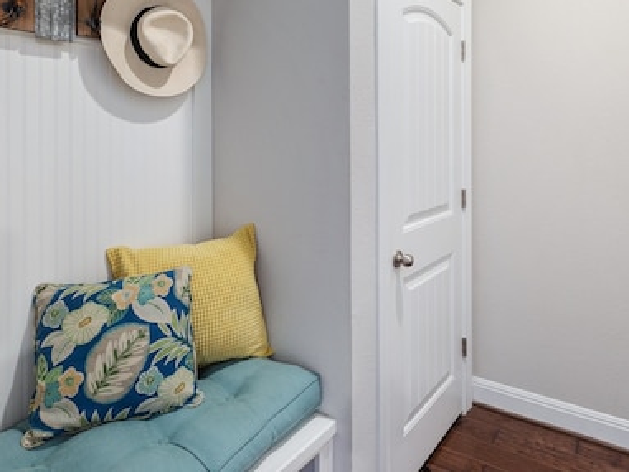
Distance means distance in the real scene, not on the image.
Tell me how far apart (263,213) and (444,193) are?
2.77 feet

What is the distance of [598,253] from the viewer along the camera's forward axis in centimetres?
187

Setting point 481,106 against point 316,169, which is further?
point 481,106

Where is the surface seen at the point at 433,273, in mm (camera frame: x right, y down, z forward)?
(522, 159, 1921)

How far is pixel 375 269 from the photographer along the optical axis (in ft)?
4.94

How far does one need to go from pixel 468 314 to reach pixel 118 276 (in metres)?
1.57

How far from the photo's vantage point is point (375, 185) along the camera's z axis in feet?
4.85

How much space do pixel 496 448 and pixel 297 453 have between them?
3.65ft

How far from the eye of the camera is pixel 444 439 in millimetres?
2050

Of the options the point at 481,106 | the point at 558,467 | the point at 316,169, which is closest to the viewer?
the point at 316,169

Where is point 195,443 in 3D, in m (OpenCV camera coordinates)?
(-0.27, 0.49, 1.17)

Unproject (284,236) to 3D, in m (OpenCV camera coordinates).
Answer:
(-0.09, 0.00, 1.55)

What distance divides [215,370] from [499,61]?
6.02 ft

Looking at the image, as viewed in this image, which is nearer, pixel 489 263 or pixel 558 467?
pixel 558 467

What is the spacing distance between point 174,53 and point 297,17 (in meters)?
0.41

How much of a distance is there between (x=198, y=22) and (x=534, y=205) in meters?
1.61

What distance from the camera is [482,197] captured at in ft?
7.20

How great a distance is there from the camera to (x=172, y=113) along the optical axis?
1.67 metres

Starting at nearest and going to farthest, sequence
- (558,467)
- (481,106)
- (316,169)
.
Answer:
(316,169), (558,467), (481,106)

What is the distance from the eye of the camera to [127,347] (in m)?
1.27

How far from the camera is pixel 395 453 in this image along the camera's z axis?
5.49ft

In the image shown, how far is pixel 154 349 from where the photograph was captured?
1.29 meters

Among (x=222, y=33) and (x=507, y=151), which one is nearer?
(x=222, y=33)
